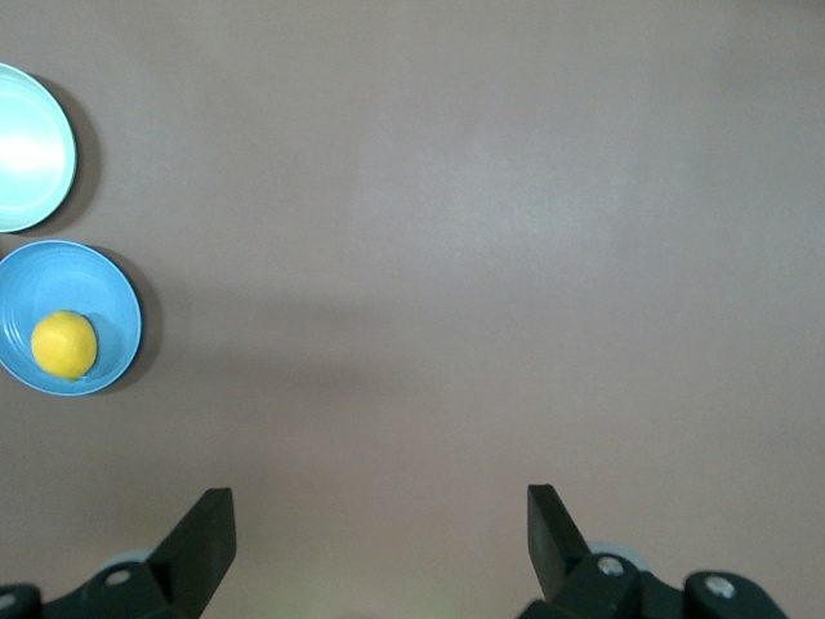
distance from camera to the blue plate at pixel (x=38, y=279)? Roughly 25.2in.
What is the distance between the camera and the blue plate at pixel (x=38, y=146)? Roughly 24.2in.
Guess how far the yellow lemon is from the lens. Roughly 23.5in.
